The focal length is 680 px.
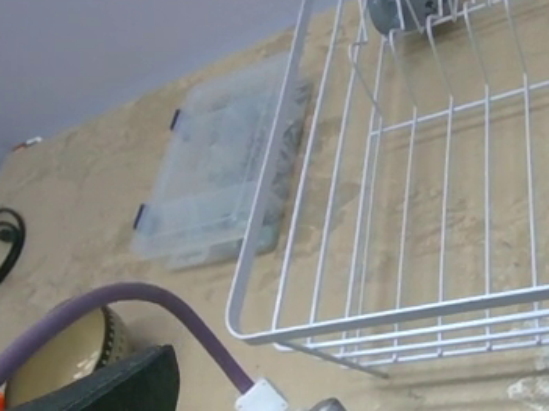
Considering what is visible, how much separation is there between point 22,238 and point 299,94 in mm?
402

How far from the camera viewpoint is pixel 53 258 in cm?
79.1

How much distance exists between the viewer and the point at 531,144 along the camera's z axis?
462 millimetres

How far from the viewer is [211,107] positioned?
0.690 metres

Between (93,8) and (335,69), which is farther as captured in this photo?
(93,8)

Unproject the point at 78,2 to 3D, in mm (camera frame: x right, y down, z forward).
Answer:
(-220, -234, 812)

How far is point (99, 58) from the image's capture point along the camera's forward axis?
880mm

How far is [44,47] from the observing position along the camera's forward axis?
883 mm

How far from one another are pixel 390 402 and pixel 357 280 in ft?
0.330

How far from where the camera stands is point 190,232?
0.591m

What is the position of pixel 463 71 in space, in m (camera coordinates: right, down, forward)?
(0.157, -0.112, 0.545)

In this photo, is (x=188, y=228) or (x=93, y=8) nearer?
(x=188, y=228)

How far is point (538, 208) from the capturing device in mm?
431

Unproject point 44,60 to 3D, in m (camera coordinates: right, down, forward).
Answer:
(-0.285, -0.184, 0.901)

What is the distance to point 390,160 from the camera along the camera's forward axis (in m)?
0.544

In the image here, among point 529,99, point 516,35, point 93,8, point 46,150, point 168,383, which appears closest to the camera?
point 168,383

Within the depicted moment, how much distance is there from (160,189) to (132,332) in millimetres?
130

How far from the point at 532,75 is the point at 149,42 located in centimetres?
50.0

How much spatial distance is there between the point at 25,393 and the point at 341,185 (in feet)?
0.987

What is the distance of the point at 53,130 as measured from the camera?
3.334 feet

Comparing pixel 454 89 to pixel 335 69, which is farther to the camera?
pixel 335 69

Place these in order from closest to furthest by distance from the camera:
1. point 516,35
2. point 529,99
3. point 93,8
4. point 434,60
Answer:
point 529,99, point 516,35, point 434,60, point 93,8

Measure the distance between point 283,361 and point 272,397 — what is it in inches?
8.23
